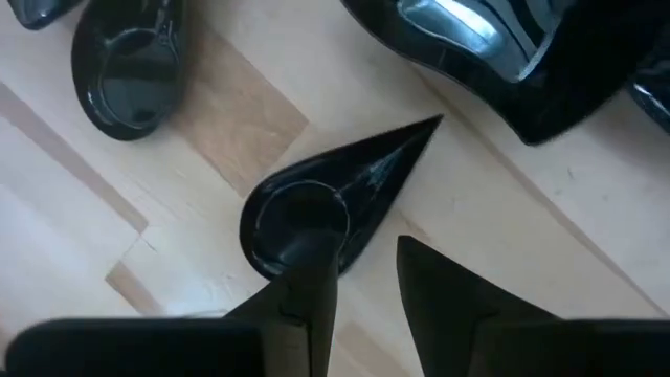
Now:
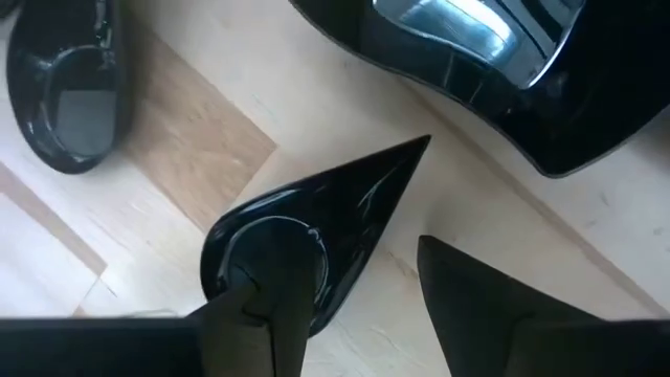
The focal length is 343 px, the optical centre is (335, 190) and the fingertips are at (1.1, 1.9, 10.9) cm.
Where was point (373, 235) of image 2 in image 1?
[386, 203]
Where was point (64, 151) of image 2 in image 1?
[117, 120]
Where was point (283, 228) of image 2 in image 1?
[314, 191]
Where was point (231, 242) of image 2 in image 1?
[268, 202]
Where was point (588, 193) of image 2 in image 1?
[556, 166]
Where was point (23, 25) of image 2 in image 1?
[94, 6]
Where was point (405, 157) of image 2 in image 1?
[416, 135]
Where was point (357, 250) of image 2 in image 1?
[373, 214]
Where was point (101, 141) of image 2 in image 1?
[152, 113]
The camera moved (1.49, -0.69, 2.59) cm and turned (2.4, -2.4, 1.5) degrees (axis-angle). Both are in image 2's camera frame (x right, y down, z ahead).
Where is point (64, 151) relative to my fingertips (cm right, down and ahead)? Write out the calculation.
Match in image 1: (117, 120)
Lens distortion: small
Without the rotation = (117, 120) rotated by (-2.4, 2.4, -1.5) degrees = (137, 142)
Shift in x = 137 − 64 = 73 px
Pixels from centre = 137 − 335 = -198 px
Depth = (focal length × move right − pixels from centre × move ahead) / shift = (343 × 1.49 − (-198) × 2.59) / 73 = (511.07 − (-512.82)) / 73 = 1023.89 / 73 = 14.0 cm
Right of the camera = (x − centre x) × depth / focal length = (64 − 335) × 14.0 / 343 = -11.1 cm
Down from the camera = (y − centre y) × depth / focal length = (151 − 190) × 14.0 / 343 = -1.6 cm
From the fingertips = (right, down, depth) − fingertips = (-11.1, -1.6, 14.0) − (1.1, 1.9, 10.9) = (-12.2, -3.5, 3.1) cm
If I closed now, would that point be between the fingertips? no
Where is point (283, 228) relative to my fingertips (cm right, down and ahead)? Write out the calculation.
Match in image 1: (314, 191)
Lens distortion: small
Without the rotation = (314, 191) rotated by (-2.4, 2.4, -1.5) degrees = (329, 206)
Shift in x = 329 − 283 = 46 px
Pixels from centre = 329 − 335 = -6 px
Depth = (focal length × move right − pixels from centre × move ahead) / shift = (343 × 1.49 − (-6) × 2.59) / 46 = (511.07 − (-15.54)) / 46 = 526.61 / 46 = 11.4 cm
Right of the camera = (x − centre x) × depth / focal length = (283 − 335) × 11.4 / 343 = -1.7 cm
Down from the camera = (y − centre y) × depth / focal length = (228 − 190) × 11.4 / 343 = 1.3 cm
From the fingertips = (right, down, depth) − fingertips = (-1.7, 1.3, 11.4) − (1.1, 1.9, 10.9) = (-2.8, -0.6, 0.5) cm
If I closed now, would that point be between the fingertips? maybe
